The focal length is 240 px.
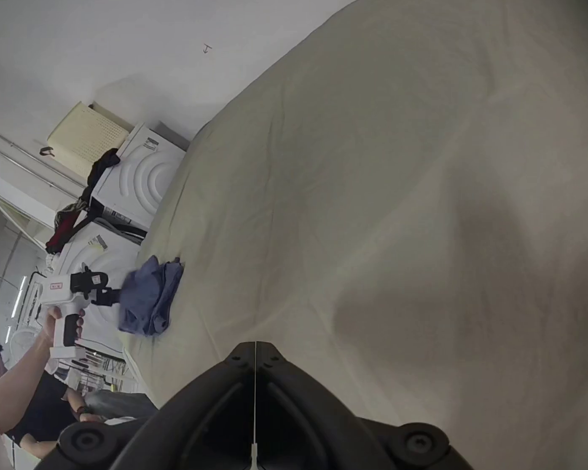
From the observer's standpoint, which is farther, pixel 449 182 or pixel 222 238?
pixel 222 238

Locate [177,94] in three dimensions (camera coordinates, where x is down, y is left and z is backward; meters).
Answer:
(-0.784, 0.610, -1.059)

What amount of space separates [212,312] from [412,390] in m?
0.24

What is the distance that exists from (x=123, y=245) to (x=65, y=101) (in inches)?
52.39

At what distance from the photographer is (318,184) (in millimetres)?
247

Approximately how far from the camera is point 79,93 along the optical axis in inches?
37.73

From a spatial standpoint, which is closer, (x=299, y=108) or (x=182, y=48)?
(x=299, y=108)

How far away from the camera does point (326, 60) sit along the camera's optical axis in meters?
0.40

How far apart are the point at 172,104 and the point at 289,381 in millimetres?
1489

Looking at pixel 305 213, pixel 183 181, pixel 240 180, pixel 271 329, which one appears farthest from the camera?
pixel 183 181

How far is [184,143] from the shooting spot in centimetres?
140.0

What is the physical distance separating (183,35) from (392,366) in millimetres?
1286

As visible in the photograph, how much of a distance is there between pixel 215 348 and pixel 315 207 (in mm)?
186

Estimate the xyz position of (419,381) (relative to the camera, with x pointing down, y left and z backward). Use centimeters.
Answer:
(8.0, -7.3, -10.7)

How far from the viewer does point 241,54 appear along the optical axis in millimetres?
856

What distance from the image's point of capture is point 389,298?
145mm

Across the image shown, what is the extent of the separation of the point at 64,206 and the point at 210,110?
1421 millimetres

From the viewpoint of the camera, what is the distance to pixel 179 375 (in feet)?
0.84

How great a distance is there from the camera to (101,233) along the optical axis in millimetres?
853

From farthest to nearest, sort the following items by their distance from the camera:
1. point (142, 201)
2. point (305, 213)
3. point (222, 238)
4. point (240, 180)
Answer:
point (142, 201) → point (240, 180) → point (222, 238) → point (305, 213)

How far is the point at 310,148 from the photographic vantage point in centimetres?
28.9

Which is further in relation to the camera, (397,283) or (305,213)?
(305,213)

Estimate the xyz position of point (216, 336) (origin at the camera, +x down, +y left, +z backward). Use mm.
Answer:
(116, 85, -245)
